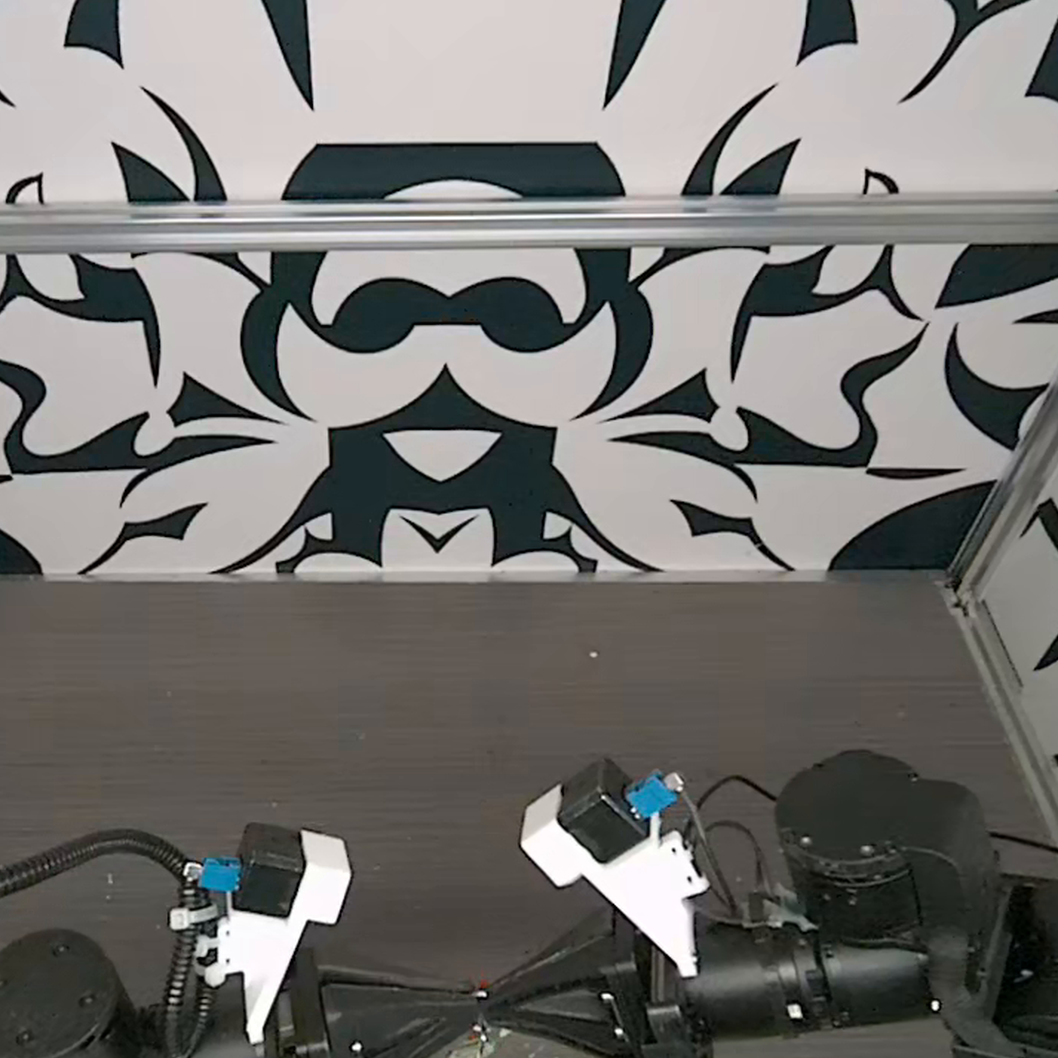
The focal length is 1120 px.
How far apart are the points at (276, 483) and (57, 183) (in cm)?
34.9
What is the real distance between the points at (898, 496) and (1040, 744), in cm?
29.4
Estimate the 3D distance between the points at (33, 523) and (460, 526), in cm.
46.5
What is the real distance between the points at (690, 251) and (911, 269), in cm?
20.3
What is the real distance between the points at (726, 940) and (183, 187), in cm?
77.3
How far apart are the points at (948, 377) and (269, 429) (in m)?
0.668
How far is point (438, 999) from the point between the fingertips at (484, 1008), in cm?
2.4
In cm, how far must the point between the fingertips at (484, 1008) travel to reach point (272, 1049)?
10.7
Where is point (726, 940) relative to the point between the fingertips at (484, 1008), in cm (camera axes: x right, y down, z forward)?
9.8, -4.5, -5.6
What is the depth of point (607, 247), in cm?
98.3
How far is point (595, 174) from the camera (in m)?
0.936
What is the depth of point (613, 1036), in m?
0.507
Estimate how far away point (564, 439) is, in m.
1.148
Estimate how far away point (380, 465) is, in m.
1.170
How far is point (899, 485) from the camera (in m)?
1.185
